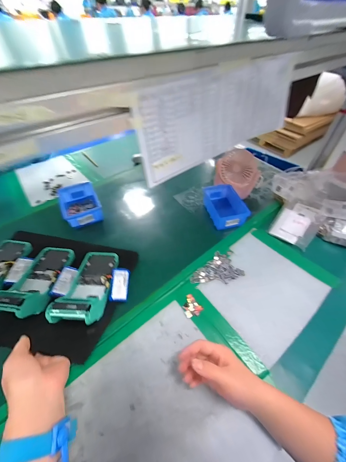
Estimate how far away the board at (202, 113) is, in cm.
27.3
